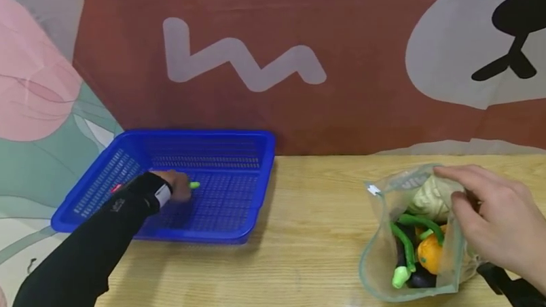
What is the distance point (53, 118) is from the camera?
1.928 ft

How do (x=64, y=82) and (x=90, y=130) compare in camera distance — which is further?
(x=90, y=130)

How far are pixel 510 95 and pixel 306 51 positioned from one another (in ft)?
1.213

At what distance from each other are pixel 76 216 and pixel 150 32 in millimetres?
376

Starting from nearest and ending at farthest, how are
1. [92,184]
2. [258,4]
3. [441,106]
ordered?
[258,4] < [441,106] < [92,184]

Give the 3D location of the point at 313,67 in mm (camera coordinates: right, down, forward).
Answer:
(66, -157, 521)

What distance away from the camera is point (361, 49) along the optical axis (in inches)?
19.19

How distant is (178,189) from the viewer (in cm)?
58.7

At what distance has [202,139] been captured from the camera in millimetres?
692

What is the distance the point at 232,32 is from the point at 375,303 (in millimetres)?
514

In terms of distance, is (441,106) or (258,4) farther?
(441,106)

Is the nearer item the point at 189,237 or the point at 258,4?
the point at 258,4

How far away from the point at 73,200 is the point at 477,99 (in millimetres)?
748

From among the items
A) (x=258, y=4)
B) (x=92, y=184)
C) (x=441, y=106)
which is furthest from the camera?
(x=92, y=184)

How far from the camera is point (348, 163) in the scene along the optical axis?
714mm

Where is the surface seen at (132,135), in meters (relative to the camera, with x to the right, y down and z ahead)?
(-0.294, -0.042, 0.716)

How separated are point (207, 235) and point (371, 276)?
10.76 inches

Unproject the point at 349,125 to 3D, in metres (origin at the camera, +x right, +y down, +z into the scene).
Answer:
(0.153, -0.062, 0.628)

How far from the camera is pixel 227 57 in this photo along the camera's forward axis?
0.549 m

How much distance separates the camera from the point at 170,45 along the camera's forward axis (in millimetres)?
570

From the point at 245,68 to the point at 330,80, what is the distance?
0.146 m

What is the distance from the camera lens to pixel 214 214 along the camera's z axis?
65.5cm

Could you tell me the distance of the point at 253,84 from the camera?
0.574 m
